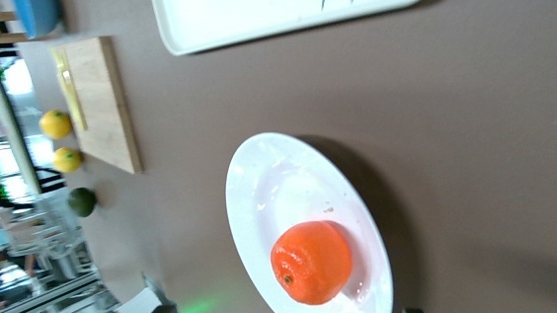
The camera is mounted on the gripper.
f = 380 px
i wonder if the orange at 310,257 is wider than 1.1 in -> Yep
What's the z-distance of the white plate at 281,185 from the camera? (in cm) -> 38.3 cm
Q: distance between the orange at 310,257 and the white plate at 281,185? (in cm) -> 9.6 cm
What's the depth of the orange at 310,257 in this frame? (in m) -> 0.312 m
